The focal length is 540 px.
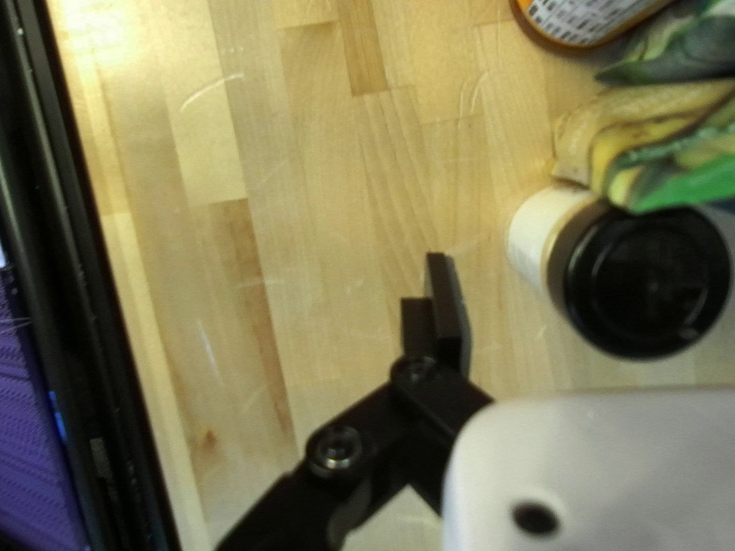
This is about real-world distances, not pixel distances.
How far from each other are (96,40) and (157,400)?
0.17 m

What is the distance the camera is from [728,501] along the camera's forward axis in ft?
0.22

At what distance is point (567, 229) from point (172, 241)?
18.5 centimetres

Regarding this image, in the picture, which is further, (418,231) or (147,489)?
(147,489)

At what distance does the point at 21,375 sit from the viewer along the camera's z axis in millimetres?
268

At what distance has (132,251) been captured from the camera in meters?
0.27

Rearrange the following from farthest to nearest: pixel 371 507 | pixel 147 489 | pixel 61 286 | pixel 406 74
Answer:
1. pixel 147 489
2. pixel 61 286
3. pixel 406 74
4. pixel 371 507

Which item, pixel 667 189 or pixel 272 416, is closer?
pixel 667 189

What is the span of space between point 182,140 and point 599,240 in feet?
0.63

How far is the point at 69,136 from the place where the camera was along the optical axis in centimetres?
25.8

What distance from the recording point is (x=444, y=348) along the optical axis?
0.396ft

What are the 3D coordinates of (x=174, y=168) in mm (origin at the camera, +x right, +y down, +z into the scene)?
(-91, -51, 256)

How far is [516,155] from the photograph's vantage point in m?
0.24

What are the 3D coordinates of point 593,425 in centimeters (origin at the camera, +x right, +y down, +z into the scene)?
(3.6, 2.4, 8.5)

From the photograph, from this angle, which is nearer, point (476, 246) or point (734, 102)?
point (734, 102)

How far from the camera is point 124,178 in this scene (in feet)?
0.85

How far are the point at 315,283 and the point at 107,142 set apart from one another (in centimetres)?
11.8

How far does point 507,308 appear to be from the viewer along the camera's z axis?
25.9cm

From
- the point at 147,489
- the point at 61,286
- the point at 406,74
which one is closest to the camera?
the point at 406,74

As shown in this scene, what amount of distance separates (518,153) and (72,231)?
0.704 ft

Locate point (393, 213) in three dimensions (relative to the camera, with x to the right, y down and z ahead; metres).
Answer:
(0.012, -0.030, 0.254)

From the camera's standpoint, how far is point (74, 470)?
275 mm

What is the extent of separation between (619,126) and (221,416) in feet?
0.74
